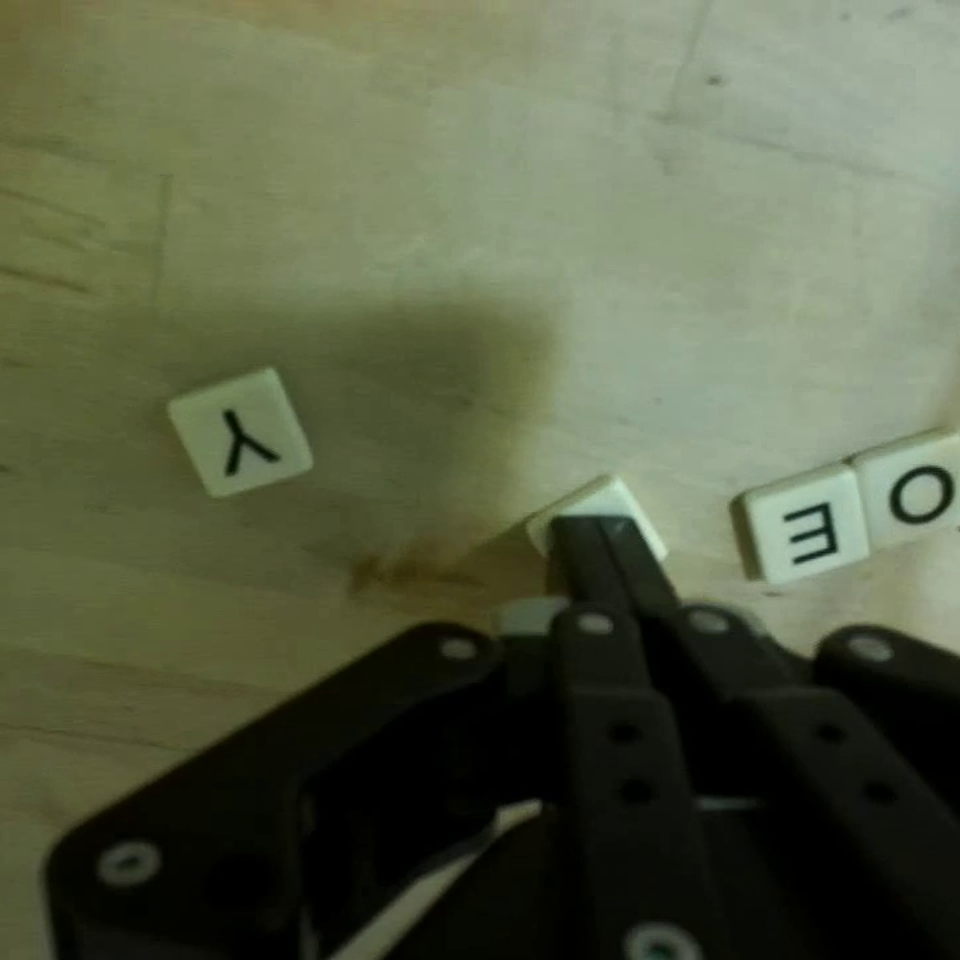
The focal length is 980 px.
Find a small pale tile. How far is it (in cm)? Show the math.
Pixel: (235, 422)
Opposite edges: (188, 452), (294, 417)
Apparent size = √((294 − 188)² + (452 − 417)²) = 112 px
Actual size ≈ 1.9 cm
Distance from the camera = focal length × actual size / apparent size = 980 × 1.9 / 112 = 16.6 cm
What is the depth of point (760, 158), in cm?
14.4
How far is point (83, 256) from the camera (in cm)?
15.0
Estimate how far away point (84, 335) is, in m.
0.156
